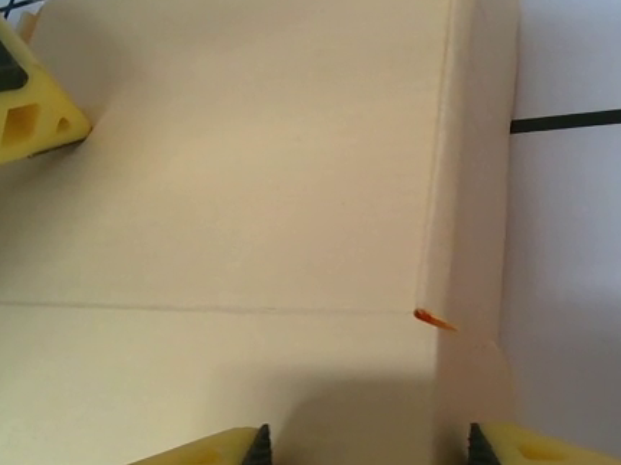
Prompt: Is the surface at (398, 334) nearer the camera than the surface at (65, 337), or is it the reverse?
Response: surface at (398, 334)

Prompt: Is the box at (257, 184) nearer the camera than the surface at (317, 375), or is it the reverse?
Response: surface at (317, 375)

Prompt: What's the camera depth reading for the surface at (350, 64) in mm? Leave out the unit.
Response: 118

